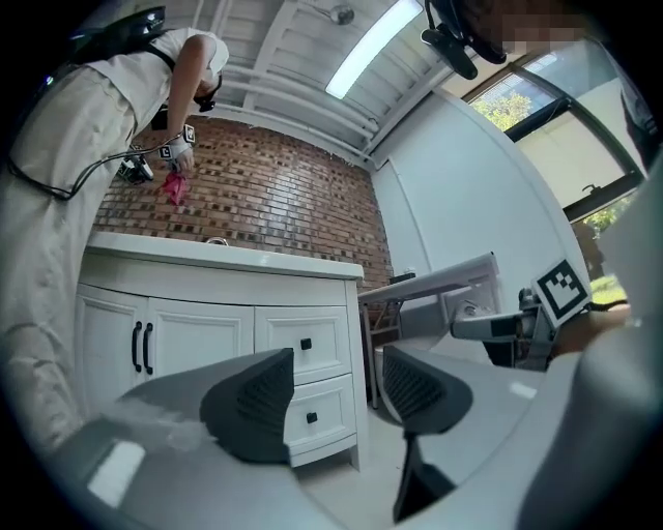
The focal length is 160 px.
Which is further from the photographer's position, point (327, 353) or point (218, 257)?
point (327, 353)

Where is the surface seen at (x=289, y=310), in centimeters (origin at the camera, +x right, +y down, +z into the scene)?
(-12.0, 12.2, 41.5)

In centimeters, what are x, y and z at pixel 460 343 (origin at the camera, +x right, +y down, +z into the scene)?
(50.4, 30.7, 48.2)

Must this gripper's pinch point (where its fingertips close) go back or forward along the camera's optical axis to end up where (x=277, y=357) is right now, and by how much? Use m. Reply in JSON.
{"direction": "back", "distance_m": 0.034}

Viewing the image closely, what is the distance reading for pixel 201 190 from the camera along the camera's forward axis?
762 mm

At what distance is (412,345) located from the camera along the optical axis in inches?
25.99

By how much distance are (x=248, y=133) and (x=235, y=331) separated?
1.632 m

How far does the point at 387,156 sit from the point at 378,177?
241 millimetres

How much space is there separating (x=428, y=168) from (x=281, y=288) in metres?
1.415

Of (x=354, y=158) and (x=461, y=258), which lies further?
(x=354, y=158)

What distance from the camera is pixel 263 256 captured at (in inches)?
15.53

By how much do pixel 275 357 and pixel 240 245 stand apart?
90.4cm

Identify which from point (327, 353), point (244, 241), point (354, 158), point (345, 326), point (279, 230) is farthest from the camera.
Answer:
point (354, 158)

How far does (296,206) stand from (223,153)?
2.428 ft

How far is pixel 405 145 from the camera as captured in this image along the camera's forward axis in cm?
121.9

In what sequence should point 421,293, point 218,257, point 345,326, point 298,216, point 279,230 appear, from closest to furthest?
point 218,257 → point 345,326 → point 421,293 → point 279,230 → point 298,216

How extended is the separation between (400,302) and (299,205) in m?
1.008

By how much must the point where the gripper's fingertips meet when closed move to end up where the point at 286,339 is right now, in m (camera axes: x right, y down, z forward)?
(-0.133, 0.143, 0.277)

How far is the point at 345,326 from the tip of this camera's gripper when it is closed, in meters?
0.400

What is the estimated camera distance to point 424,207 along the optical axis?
109.0 centimetres

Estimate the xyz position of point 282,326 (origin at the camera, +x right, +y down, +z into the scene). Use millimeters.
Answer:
(-136, 163, 392)

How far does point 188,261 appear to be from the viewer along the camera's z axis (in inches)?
11.91

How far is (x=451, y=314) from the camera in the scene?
0.863m

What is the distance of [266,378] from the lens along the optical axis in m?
0.062

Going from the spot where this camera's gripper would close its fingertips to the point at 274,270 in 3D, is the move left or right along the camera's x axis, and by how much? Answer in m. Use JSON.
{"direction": "left", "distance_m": 0.170}

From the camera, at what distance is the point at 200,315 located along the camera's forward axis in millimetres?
301

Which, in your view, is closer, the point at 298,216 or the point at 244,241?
the point at 244,241
